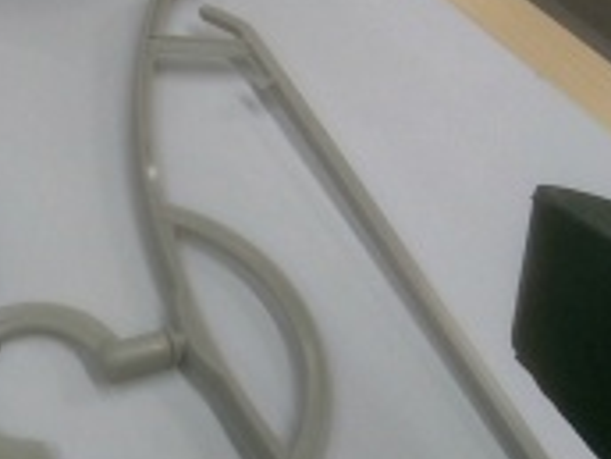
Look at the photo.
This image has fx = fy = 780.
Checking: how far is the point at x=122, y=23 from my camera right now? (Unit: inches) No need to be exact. 15 inches
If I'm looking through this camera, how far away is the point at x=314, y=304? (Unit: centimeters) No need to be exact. 31 centimeters
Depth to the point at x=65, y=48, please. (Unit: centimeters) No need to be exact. 36 centimeters
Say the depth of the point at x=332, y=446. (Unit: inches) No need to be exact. 11 inches
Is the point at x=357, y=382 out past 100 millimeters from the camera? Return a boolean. true
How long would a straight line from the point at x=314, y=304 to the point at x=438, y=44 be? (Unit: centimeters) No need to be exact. 21 centimeters
